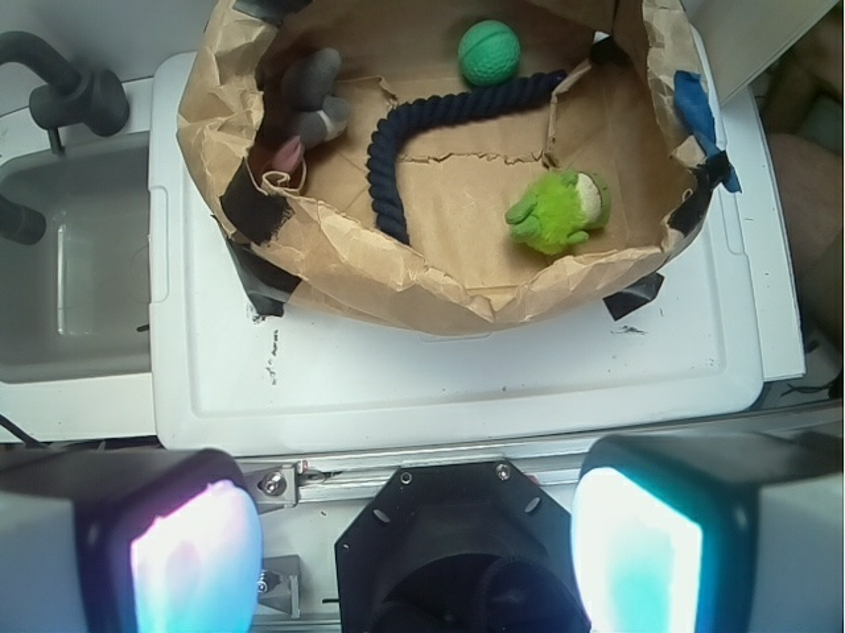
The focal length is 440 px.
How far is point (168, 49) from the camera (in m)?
0.32
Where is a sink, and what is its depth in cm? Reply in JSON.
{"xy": [67, 263], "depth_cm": 33.1}
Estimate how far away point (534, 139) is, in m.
0.30
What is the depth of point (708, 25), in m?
0.29
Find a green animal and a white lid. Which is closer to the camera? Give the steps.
Green animal: pixel (560, 212), depth ≈ 25.3 cm
White lid: pixel (461, 375), depth ≈ 28.3 cm
Depths: 25.3 < 28.3
Closer to the camera: green animal
